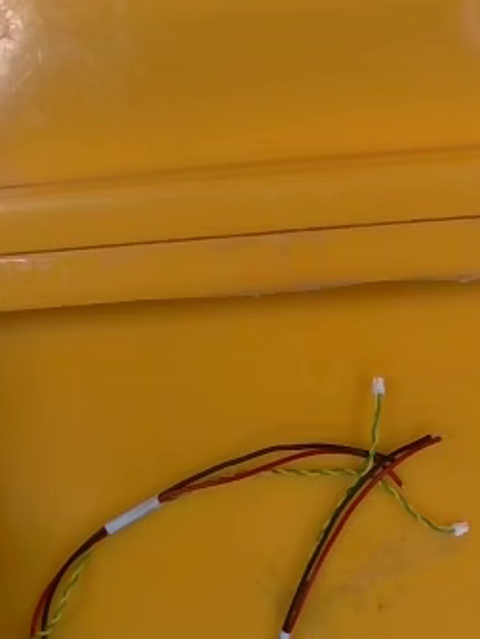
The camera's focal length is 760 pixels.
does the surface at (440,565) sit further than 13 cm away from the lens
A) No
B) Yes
B) Yes
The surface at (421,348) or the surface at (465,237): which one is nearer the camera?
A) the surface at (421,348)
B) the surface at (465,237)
B) the surface at (465,237)
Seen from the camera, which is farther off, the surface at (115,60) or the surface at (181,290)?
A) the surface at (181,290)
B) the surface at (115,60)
B) the surface at (115,60)
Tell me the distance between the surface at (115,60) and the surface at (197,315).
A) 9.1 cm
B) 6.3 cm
A) 9.1 cm
